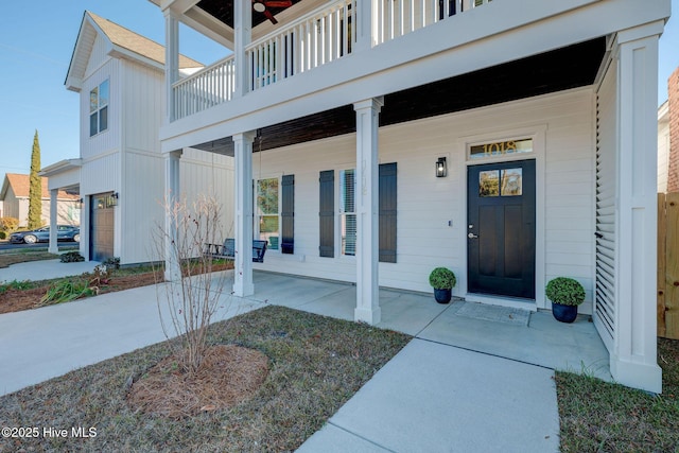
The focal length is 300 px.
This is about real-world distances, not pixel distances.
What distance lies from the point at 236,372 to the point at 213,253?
4.49 meters

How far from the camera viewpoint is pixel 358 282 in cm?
389

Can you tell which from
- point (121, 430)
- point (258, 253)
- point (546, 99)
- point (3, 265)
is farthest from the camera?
point (3, 265)

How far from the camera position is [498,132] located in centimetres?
452

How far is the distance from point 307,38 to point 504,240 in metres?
4.18

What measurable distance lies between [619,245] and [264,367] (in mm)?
3132

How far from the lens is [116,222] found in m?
8.41

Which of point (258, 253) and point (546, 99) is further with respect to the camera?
point (258, 253)

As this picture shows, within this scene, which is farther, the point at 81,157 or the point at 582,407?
the point at 81,157

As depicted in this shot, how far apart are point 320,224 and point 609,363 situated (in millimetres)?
4801

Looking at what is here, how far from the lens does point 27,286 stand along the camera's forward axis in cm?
597

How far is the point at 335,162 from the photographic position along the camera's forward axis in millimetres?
6223

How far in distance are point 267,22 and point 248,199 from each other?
453 centimetres

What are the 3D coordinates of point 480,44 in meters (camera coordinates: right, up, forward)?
(1.40, 1.82, 3.01)

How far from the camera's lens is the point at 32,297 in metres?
5.20

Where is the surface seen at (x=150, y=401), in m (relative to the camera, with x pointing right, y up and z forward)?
(-1.38, -1.28, 2.21)

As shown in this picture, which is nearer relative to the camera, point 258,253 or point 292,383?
point 292,383

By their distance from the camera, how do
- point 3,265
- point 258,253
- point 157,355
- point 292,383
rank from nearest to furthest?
point 292,383
point 157,355
point 258,253
point 3,265

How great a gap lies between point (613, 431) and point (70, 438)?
11.1ft

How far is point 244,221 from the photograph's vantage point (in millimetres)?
5141

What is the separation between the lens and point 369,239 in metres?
3.75

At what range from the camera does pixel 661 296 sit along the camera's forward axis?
3.40 metres

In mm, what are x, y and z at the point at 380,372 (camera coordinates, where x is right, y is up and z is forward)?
(360, -1291, 2666)
